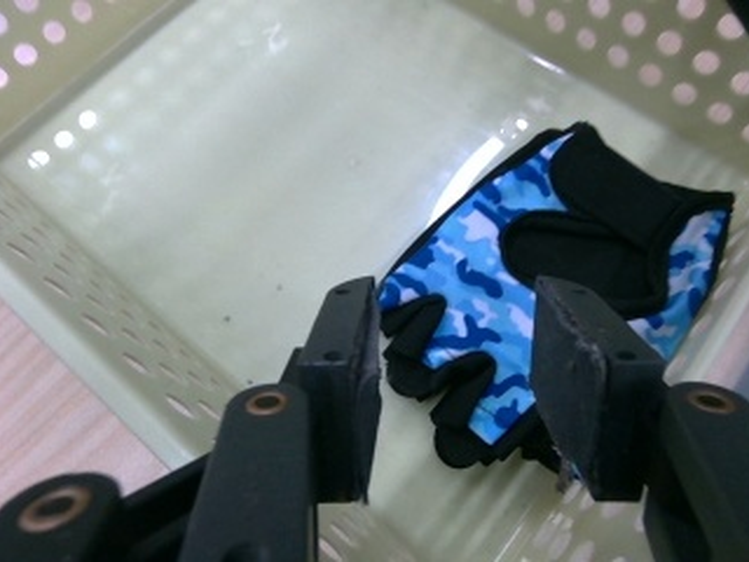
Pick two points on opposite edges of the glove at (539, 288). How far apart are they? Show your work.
Real size ≈ 12.6 cm
Edge pixels: (393, 388), (687, 188)
Size in pixels = √((687 − 393)² + (388 − 188)²) = 356 px
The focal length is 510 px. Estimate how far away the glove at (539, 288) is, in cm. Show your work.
Distance = focal length × real size ÷ size in pixels = 510 × 12.6 ÷ 356 = 18.1 cm
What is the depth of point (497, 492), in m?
0.170
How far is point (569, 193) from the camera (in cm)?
17.8
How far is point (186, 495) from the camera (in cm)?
6.5
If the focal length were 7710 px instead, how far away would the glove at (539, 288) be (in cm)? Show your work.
Distance = focal length × real size ÷ size in pixels = 7710 × 12.6 ÷ 356 = 272.9 cm
